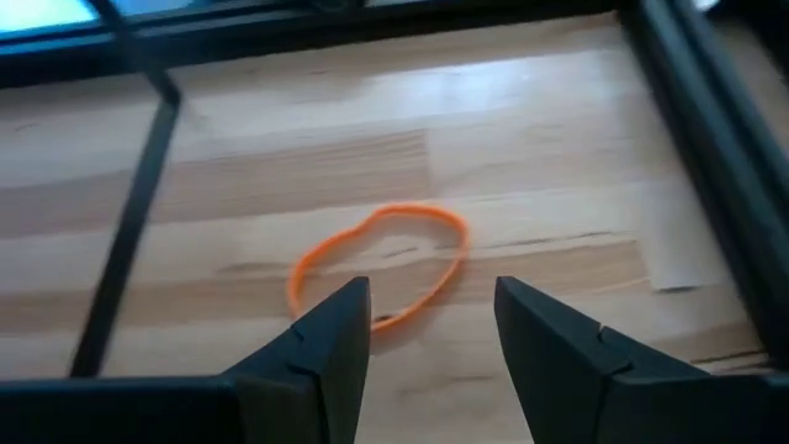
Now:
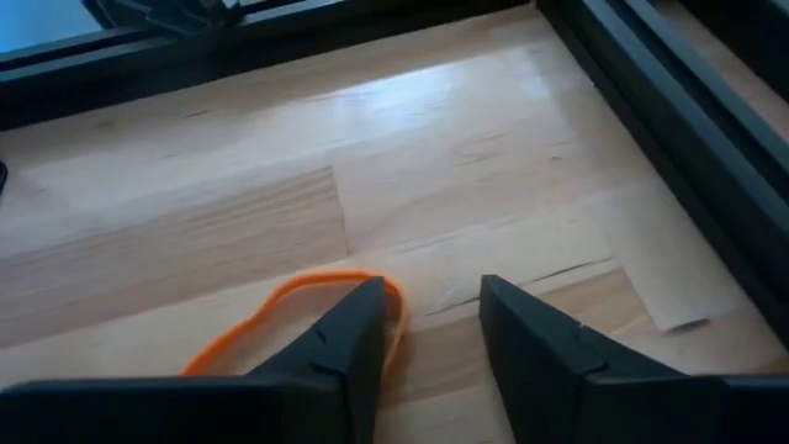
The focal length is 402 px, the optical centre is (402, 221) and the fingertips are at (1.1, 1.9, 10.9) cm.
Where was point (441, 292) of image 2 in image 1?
[496, 237]
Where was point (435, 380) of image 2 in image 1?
[484, 292]
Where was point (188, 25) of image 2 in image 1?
[328, 3]
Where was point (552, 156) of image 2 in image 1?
[602, 147]
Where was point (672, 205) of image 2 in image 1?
[692, 199]
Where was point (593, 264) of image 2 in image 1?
[614, 236]
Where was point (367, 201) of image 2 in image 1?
[449, 160]
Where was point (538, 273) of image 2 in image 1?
[572, 233]
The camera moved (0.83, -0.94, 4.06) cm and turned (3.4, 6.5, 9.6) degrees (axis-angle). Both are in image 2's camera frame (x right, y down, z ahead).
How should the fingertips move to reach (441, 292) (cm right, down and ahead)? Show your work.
Same point in image 1: (496, 237)
Lens distortion: small
With the camera's turn undone = (496, 237) rotated by (-3.4, -6.5, -9.6) degrees = (453, 248)
Shift in y = 248 - 292 = -44 px
Pixels from centre = 248 - 221 = 27 px
Depth = (focal length * move down - pixels from centre * move ahead) / shift = (402 * (-0.94) - 27 * 4.06) / (-44) = (-377.88 - 109.62) / (-44) = -487.5 / (-44) = 11.1 cm
Right of the camera = (x - centre x) * depth / focal length = (441 - 402) * 11.1 / 402 = 1.1 cm
Down from the camera = (y - centre y) * depth / focal length = (292 - 221) * 11.1 / 402 = 2.0 cm
From the fingertips = (right, down, depth) - fingertips = (1.1, 2.0, 11.1) - (1.1, 1.9, 10.9) = (0.0, 0.1, 0.2) cm
Between the fingers? yes
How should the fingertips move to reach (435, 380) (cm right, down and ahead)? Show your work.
Same point in image 1: (484, 292)
Lens distortion: small
With the camera's turn undone = (484, 292) rotated by (-3.4, -6.5, -9.6) degrees = (451, 304)
Shift in y = 304 - 380 = -76 px
Pixels from centre = 304 - 221 = 83 px
Depth = (focal length * move down - pixels from centre * move ahead) / shift = (402 * (-0.94) - 83 * 4.06) / (-76) = (-377.88 - 336.98) / (-76) = -714.86 / (-76) = 9.4 cm
Right of the camera = (x - centre x) * depth / focal length = (435 - 402) * 9.4 / 402 = 0.8 cm
Down from the camera = (y - centre y) * depth / focal length = (380 - 221) * 9.4 / 402 = 3.7 cm
From the fingertips = (right, down, depth) - fingertips = (0.8, 3.7, 9.4) - (1.1, 1.9, 10.9) = (-0.3, 1.8, -1.5) cm
Between the fingers? maybe
